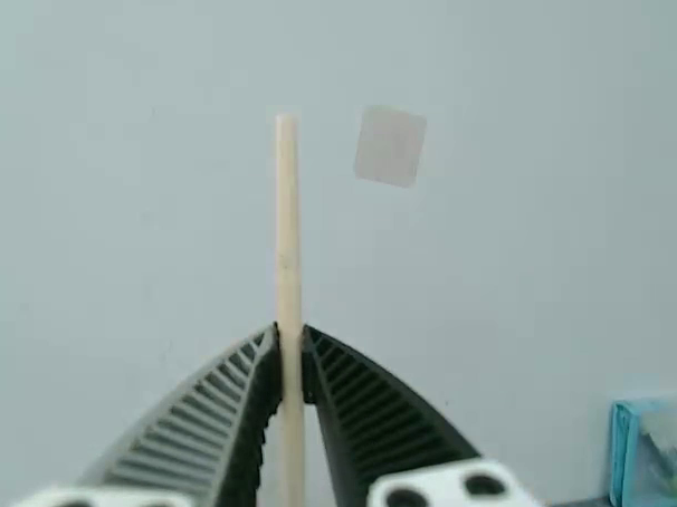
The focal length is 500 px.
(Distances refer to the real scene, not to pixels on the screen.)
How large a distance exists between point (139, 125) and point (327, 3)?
16.2cm

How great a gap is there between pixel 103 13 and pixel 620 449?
609 millimetres

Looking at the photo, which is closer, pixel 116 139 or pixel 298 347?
pixel 298 347

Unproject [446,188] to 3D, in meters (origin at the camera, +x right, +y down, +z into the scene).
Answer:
(0.091, -0.055, 0.426)

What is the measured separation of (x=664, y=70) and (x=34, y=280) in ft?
1.737

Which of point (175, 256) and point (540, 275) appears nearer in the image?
point (175, 256)

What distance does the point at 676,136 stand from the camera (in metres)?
0.457

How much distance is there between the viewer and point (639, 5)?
0.409m

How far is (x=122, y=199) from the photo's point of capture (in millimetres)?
358

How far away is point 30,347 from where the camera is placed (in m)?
0.364

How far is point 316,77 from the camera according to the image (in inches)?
14.93

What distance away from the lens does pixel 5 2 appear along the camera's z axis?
0.303 meters

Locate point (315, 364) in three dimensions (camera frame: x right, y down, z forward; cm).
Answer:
(-0.5, 2.4, 10.7)

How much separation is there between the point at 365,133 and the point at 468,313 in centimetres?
19.2

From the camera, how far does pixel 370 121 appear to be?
0.398 meters

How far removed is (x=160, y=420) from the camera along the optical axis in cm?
8.9
